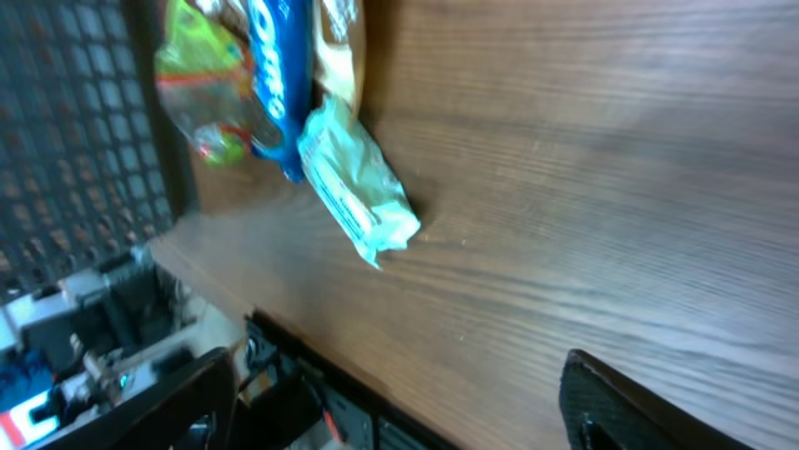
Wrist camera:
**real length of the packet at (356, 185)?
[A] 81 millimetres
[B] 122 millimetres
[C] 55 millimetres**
B

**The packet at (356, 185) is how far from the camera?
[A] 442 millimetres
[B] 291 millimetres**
B

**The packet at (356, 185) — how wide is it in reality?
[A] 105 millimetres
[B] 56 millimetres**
B

